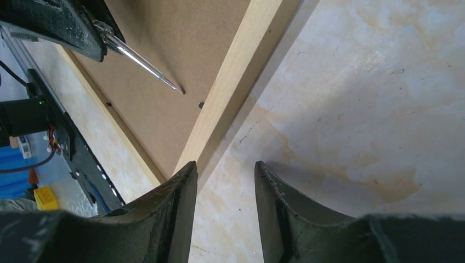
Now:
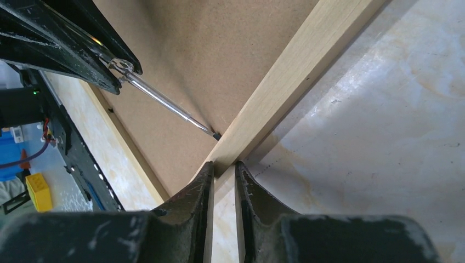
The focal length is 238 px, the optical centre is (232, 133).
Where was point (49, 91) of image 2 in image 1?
[54, 100]
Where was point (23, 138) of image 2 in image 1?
[31, 154]
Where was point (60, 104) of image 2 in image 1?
[64, 111]
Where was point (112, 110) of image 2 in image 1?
[110, 104]
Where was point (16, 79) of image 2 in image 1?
[23, 92]
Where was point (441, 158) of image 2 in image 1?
[391, 87]
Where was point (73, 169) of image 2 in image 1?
[77, 174]
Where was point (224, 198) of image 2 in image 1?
[214, 170]
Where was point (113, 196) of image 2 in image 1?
[116, 194]
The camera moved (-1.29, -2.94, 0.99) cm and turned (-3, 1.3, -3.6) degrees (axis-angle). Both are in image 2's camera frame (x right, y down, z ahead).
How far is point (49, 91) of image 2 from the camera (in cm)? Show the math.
Match in image 1: (54, 100)
Lens distortion: small
Corrected for the turn = (54, 100) rotated by (3, -1.3, 3.6) degrees = (46, 75)
Parallax in y = 75 - 91 = -16 px
Pixels from centre = 75 - 133 = -58 px
Depth = (focal length * move down - pixels from centre * move ahead) / parallax = (238 * (-2.94) - (-58) * 0.99) / (-16) = (-699.72 - (-57.42)) / (-16) = -642.3 / (-16) = 40.1 cm
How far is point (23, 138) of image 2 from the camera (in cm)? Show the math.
Match in image 1: (31, 154)
Lens distortion: small
Corrected for the turn = (31, 154) rotated by (3, -1.3, 3.6) degrees = (21, 129)
Parallax in y = 129 - 138 = -9 px, too small to triangulate
Estimated depth ~ 70.1 cm
